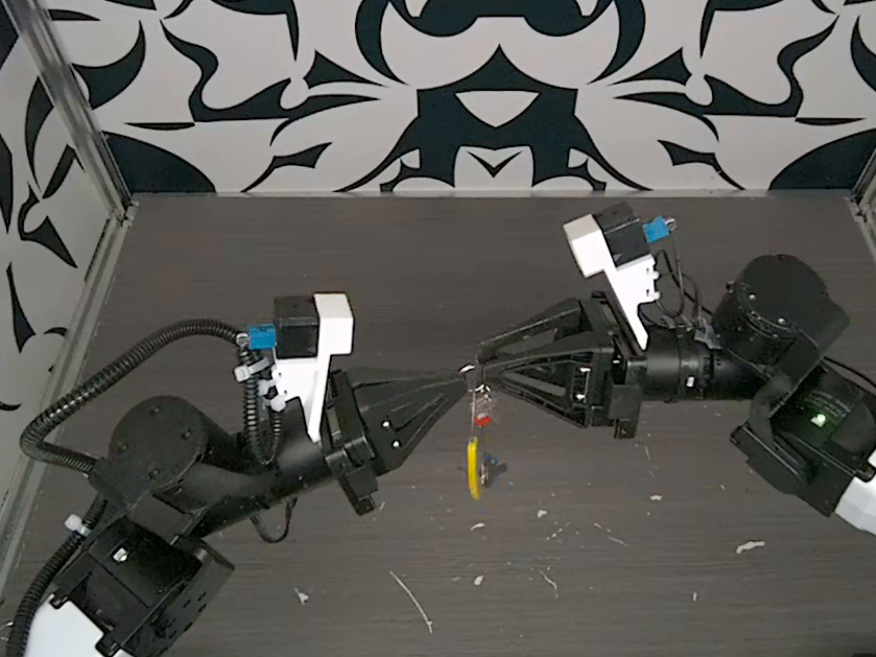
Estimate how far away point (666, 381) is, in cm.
53.6
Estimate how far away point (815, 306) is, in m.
0.48
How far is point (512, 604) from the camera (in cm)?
85.4
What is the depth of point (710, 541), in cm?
88.9
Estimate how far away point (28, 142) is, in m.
1.04
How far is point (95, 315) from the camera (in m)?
1.12
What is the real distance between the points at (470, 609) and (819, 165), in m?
0.85
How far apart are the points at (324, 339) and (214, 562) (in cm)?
16.2
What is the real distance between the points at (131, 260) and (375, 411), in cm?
82.2
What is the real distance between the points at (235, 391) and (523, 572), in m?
0.51
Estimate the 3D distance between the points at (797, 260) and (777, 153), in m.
0.79
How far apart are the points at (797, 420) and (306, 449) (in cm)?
32.3
